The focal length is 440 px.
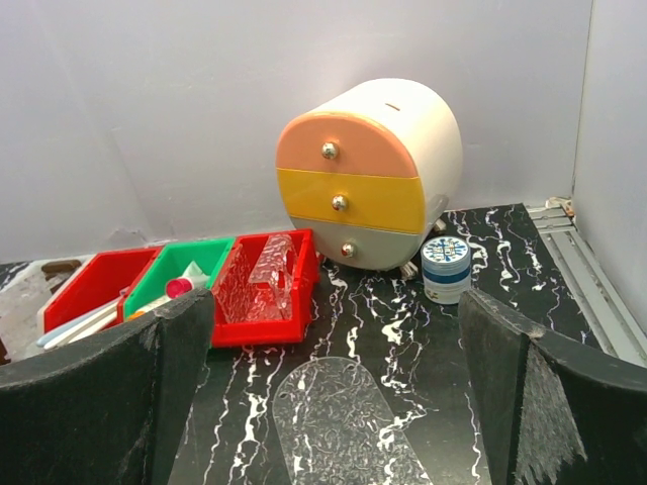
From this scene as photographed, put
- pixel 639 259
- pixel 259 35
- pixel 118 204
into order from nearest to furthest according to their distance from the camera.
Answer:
pixel 639 259
pixel 259 35
pixel 118 204

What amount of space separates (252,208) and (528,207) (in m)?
0.51

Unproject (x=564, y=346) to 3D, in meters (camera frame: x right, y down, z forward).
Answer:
(0.051, 0.022, 0.088)

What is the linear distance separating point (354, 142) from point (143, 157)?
45.5 centimetres

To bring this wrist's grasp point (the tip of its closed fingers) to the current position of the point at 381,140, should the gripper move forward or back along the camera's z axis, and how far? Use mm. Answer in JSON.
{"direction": "forward", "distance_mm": 370}

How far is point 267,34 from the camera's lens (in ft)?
2.23

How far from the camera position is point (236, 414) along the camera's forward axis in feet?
1.66

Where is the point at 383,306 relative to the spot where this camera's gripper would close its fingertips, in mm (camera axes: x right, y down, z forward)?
(80, 70, 452)

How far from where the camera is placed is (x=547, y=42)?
61.8 cm

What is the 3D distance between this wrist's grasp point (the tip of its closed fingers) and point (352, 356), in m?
0.41

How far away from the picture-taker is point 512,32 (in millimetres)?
620

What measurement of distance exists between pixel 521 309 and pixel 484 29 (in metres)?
0.41

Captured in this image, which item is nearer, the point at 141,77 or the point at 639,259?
the point at 639,259

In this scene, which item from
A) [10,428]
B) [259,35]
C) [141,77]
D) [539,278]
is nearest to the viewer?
[10,428]

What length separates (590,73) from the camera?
23.89 inches

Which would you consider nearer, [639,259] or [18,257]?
[639,259]

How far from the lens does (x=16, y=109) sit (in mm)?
792

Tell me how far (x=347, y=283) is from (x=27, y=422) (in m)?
0.60

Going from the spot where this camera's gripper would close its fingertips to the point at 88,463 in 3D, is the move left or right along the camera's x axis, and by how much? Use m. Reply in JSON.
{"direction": "left", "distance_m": 0.046}

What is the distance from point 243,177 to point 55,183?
0.36 meters

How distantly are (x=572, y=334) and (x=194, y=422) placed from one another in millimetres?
448

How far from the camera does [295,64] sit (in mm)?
697

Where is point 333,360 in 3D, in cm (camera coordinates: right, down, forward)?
(1.3, 14.5, 53.7)

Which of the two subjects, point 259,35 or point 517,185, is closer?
point 259,35

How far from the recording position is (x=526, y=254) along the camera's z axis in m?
0.63

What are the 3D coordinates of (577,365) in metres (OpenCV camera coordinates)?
(0.047, 0.023, 0.076)

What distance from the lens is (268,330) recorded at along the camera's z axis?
21.81 inches
